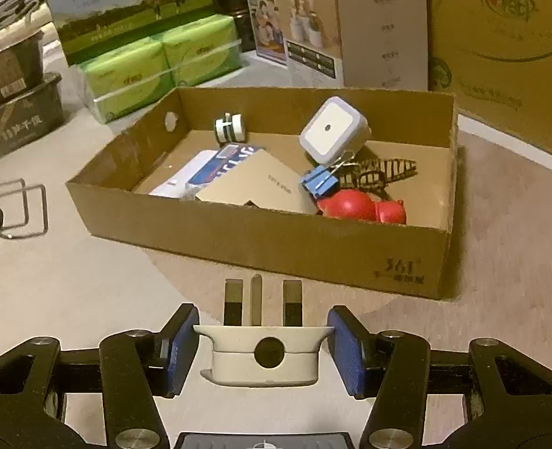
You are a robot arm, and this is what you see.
Prompt: what depth is the spot at (350, 274) at
[cm]
Response: Somewhere near 31.0 centimetres.

Prompt: what depth is the spot at (44, 234) at
[cm]
Response: Somewhere near 43.0 centimetres.

Prompt: what depth is the spot at (521, 261) at
[cm]
Response: Somewhere near 30.8 centimetres.

Prompt: what depth is the spot at (483, 389) at
[cm]
Response: Somewhere near 7.0 centimetres.

Prompt: what depth is the spot at (66, 2) at
[cm]
Response: Somewhere near 55.0 centimetres.

Prompt: what depth is the spot at (305, 65) at
[cm]
Response: Somewhere near 50.8 centimetres.

Prompt: Guess how far the spot at (191, 154) is from the lens. [cm]
Response: Approximately 50.5 centimetres.

Prompt: Based on this photo, what's the distance between the spot at (521, 261) and the spot at (483, 389), in cm?
Response: Somewhere around 28.6 centimetres.

